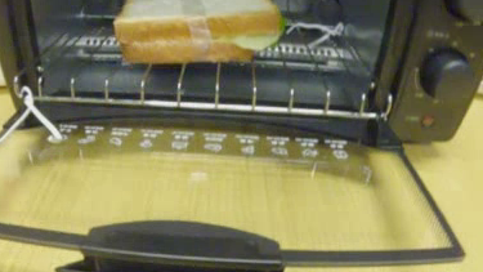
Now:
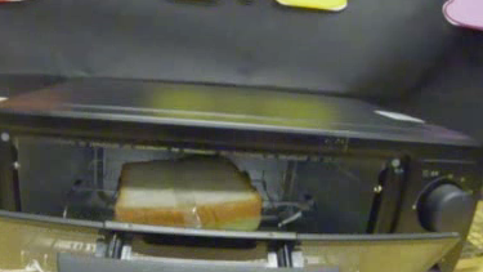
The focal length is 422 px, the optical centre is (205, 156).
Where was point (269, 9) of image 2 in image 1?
out of view
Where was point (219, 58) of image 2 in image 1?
out of view
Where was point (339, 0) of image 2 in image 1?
out of view
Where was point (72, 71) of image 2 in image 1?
out of view
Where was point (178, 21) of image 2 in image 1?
out of view
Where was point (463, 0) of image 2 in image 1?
out of view
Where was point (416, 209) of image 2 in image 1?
out of view
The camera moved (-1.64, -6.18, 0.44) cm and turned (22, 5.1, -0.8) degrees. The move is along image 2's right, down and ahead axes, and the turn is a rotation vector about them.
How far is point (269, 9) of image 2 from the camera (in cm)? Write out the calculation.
In image 1: out of view, so can't triangulate
Depth ≈ 71.2 cm
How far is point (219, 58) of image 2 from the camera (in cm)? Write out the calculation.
In image 1: out of view, so can't triangulate
Depth ≈ 71.5 cm
